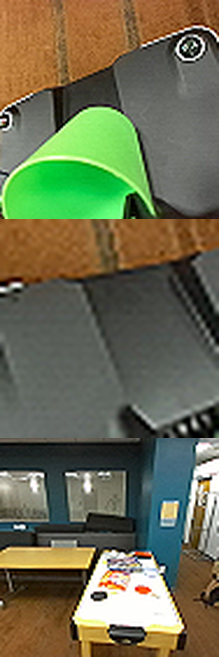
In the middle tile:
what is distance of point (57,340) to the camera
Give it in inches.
19.7 inches
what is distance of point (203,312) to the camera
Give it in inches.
24.4 inches
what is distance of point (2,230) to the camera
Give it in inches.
32.4 inches
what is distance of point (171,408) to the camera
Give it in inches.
21.6 inches
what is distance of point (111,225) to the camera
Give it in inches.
36.5 inches
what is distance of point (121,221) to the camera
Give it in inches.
37.0 inches
